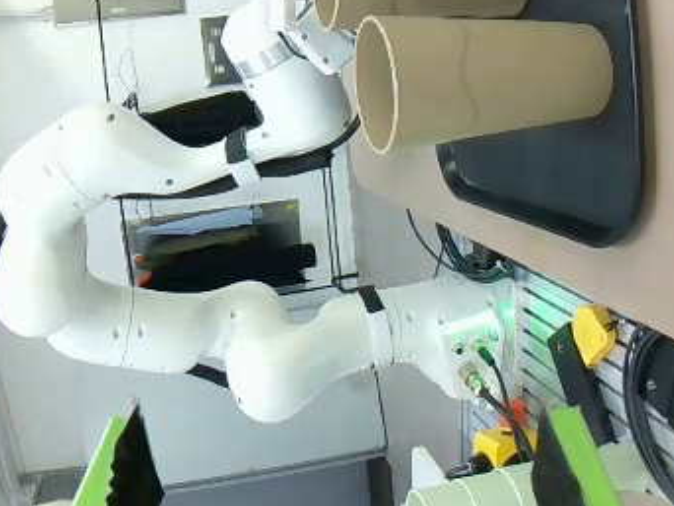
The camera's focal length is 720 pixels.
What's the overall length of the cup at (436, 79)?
17.1 cm
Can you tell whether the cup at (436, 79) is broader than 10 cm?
no
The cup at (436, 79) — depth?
40.3 cm
